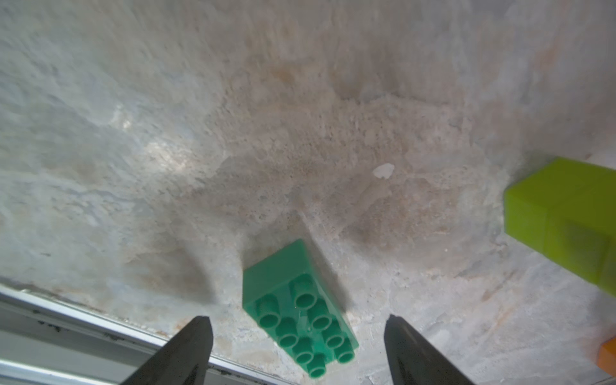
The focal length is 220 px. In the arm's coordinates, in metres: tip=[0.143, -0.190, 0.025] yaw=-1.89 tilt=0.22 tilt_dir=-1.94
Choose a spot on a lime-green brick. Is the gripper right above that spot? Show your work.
Lime-green brick: at (287, 301)
Going straight down, the gripper lands at: (299, 324)
Error right in the picture ~ -0.005 m
Error up in the picture ~ 0.019 m
Picture right, in the arm's axes = (cos(yaw), sin(yaw)) = (cos(-1.89), sin(-1.89)) = (-0.314, -0.949)
Picture up, in the arm's axes = (-sin(yaw), cos(yaw)) = (0.949, -0.314)
Move = error right * picture right + error up * picture up = -0.005 * (-0.314, -0.949) + 0.019 * (0.949, -0.314) = (0.020, -0.001) m
Goal = tip + move = (0.143, -0.190) + (0.020, -0.001) = (0.163, -0.191) m
Distance to move = sqrt(0.020**2 + (-0.001)**2) = 0.02002 m
Lined up (within 0.02 m)? 0.02002 >= 0.02, so no
